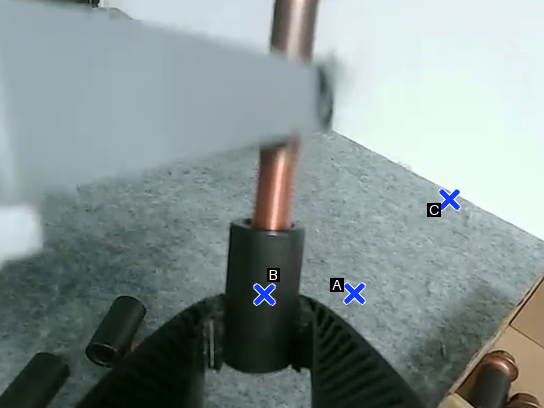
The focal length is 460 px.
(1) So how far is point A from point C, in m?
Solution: 0.192 m
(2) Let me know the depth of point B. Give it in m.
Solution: 0.114 m
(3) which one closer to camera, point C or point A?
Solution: Point A
